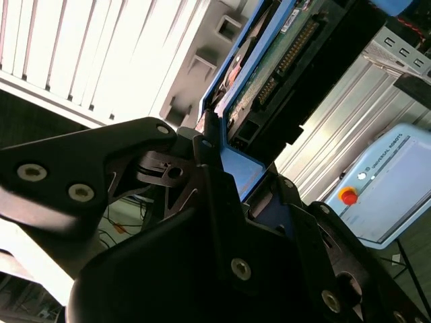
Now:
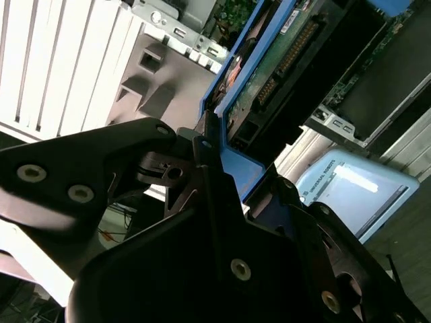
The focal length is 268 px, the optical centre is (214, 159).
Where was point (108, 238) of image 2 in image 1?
[121, 230]
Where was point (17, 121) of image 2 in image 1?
[68, 99]
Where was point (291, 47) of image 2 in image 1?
moved
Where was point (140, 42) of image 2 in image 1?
[213, 10]
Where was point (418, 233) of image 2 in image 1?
[426, 218]
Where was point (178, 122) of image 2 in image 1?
hidden
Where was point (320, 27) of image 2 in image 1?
moved
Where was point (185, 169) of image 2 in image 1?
moved
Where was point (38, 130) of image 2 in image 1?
[90, 108]
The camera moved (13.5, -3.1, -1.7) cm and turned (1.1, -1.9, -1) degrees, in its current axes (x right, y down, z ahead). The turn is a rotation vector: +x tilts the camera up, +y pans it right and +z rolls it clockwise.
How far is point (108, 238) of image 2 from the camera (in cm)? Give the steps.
Match in image 1: (121, 230)
Lens distortion: small
Corrected for the turn = (121, 230) rotated by (-1.1, 1.9, 1) degrees = (129, 233)
Parallax in x = 129 - 108 = 21 px
Pixels from centre = 129 - 214 = -85 px
Depth = (focal length · move right - pixels from centre · move ahead) / parallax = (268 · 13.5 - (-85) · (-1.7)) / 21 = (3618 - 144.5) / 21 = 3473.5 / 21 = 165.4 cm
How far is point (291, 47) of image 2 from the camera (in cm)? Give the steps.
Match in image 1: it moved, so can't triangulate
Depth ≈ 11.8 cm
